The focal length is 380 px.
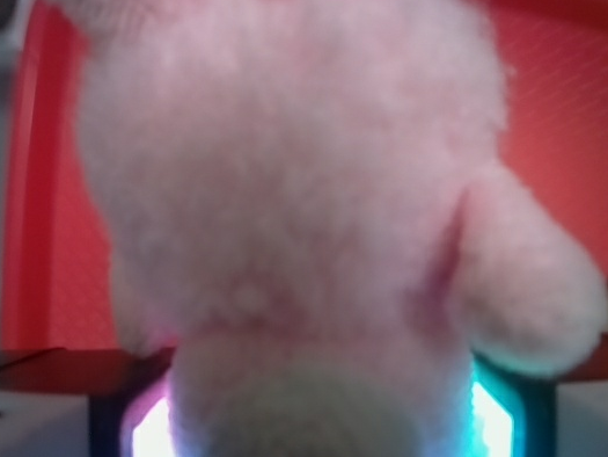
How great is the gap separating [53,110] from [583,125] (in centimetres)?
27.0

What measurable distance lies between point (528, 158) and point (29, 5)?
26.7 centimetres

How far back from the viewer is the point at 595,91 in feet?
0.614

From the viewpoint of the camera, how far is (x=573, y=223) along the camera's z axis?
7.50 inches

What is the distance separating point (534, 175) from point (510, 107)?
37mm

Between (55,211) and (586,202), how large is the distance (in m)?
0.274

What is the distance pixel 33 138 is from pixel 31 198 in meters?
0.030

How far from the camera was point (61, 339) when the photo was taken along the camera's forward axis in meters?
0.192

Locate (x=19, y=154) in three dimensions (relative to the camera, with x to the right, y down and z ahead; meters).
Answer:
(-0.138, -0.036, 0.177)

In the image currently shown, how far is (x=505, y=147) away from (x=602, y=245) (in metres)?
0.075

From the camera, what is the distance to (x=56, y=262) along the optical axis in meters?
0.191

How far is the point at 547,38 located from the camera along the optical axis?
0.185 m

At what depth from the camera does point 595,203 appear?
19.0 cm

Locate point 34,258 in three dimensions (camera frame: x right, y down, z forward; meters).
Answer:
(-0.136, 0.015, 0.186)

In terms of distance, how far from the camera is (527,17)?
185 mm

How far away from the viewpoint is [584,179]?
18.9 cm

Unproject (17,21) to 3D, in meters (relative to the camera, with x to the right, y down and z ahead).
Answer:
(-0.152, -0.110, 0.187)

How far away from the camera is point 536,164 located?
0.189 m
